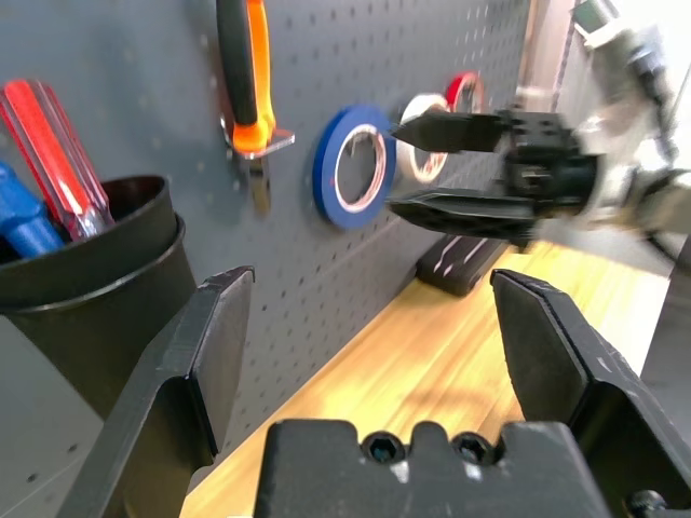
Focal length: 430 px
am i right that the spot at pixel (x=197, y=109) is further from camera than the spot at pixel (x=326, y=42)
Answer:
no
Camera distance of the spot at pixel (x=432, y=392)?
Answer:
17.9 inches
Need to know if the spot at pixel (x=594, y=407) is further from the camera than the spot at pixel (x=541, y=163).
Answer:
no
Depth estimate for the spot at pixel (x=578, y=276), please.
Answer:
23.7 inches
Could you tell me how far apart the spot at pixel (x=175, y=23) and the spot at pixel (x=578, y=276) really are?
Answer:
23.1 inches
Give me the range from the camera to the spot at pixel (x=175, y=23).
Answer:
9.6 inches
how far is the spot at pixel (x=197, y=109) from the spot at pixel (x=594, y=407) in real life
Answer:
10.5 inches
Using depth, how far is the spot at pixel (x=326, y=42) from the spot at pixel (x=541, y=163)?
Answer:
7.6 inches
